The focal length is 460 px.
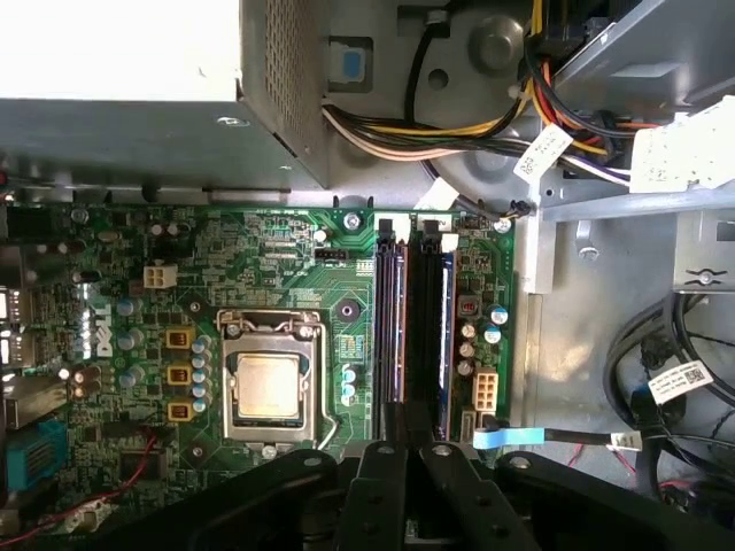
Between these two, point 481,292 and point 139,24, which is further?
point 481,292

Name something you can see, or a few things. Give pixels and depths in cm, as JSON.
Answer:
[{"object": "motherboard", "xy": [231, 264], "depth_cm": 22.1}]

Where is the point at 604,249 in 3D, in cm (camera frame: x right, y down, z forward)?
(12.4, -1.6, 23.7)

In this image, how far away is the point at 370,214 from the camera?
0.220 metres

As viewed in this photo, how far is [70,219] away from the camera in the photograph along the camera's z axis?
8.63 inches

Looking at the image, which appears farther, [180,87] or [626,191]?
[626,191]

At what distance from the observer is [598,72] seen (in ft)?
0.522

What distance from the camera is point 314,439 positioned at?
0.741 ft

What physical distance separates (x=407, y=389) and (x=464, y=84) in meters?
0.151

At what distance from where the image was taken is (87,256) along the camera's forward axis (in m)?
0.221

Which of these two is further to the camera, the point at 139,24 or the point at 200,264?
the point at 200,264

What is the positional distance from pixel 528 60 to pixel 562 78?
0.024 metres

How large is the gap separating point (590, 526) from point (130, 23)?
0.125 metres

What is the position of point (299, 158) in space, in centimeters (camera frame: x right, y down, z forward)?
(-2.1, -3.8, 14.0)

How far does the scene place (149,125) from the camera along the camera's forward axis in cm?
9.4

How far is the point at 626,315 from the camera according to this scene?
0.241 metres

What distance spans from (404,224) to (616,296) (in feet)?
0.409

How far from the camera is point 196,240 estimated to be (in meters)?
0.220
